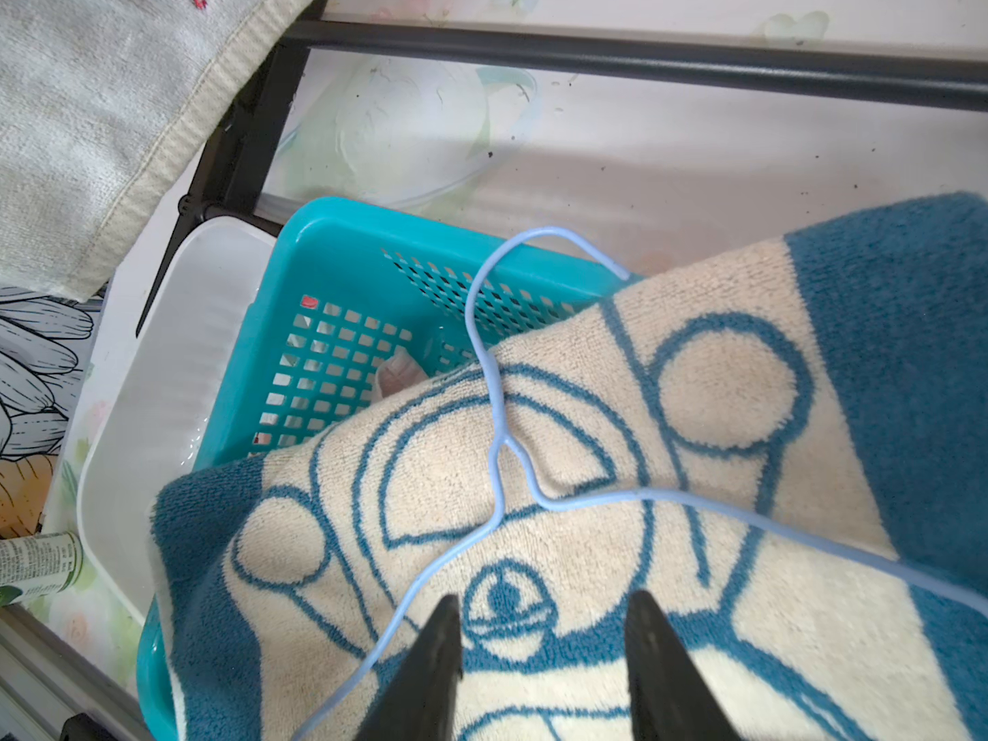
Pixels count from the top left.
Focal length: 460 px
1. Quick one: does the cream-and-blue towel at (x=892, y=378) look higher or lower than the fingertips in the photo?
higher
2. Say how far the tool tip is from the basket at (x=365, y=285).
22.2 centimeters
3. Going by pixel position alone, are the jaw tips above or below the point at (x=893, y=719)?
above
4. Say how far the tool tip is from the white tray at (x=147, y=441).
40.3 centimeters
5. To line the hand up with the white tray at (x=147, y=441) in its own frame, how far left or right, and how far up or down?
30.9 centimeters left, 13.0 centimeters down
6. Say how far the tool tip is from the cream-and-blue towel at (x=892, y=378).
10.3 centimeters
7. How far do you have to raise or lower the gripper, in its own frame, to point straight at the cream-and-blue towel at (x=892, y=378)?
2.9 centimeters up
